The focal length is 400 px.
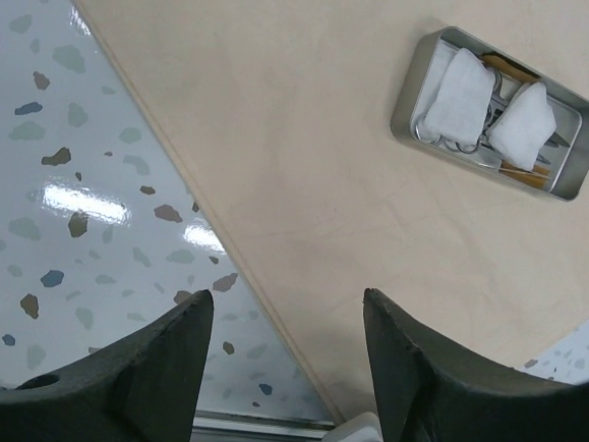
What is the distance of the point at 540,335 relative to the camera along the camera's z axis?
1.429 feet

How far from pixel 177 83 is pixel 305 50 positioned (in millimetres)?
96

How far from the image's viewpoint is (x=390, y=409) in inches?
4.11

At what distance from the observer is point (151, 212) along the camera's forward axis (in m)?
0.30

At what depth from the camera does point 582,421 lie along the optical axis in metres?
0.04

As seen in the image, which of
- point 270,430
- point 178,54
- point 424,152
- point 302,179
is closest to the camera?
point 178,54

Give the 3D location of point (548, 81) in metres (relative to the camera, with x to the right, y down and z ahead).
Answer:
(0.220, -0.120, 0.332)

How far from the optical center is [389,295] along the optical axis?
0.37 m

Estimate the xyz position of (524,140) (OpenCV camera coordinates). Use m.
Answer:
(0.204, -0.072, 0.342)

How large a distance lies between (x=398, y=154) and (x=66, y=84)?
0.25 meters

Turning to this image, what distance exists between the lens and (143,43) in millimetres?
268

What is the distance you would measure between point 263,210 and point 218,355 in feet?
0.43

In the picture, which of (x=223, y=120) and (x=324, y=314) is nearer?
(x=223, y=120)

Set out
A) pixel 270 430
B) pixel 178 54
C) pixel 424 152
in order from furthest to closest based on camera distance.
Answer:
1. pixel 270 430
2. pixel 424 152
3. pixel 178 54

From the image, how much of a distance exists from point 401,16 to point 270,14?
0.10 meters

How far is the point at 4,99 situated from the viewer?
258 mm

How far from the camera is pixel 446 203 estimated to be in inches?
14.09

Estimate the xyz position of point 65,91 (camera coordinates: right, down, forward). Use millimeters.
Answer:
(-150, -85, 265)

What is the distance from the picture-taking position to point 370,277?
35.6 centimetres

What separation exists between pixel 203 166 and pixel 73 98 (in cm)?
9.4

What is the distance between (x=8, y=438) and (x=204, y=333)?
0.09 m

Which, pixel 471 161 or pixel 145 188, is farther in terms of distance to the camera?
pixel 471 161

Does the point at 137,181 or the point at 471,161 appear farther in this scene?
the point at 471,161
